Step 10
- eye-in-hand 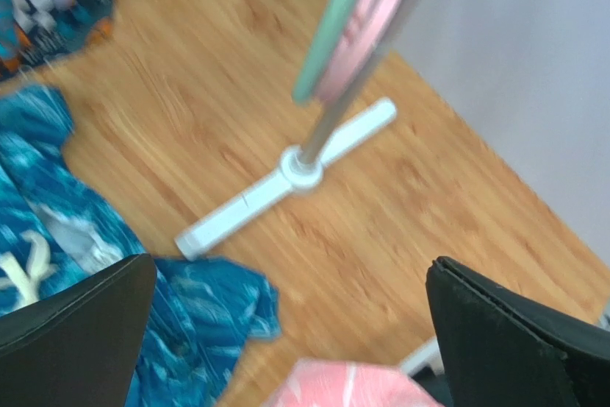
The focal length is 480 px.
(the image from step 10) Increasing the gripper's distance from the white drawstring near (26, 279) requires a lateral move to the right.
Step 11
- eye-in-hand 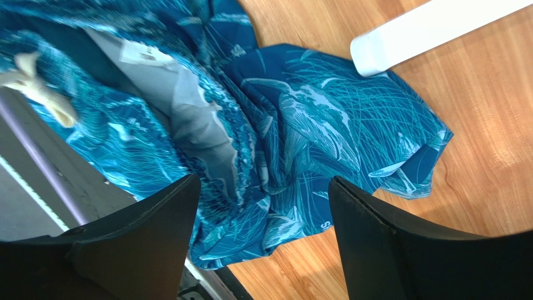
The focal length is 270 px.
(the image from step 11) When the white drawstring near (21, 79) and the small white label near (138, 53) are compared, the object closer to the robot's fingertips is the small white label.
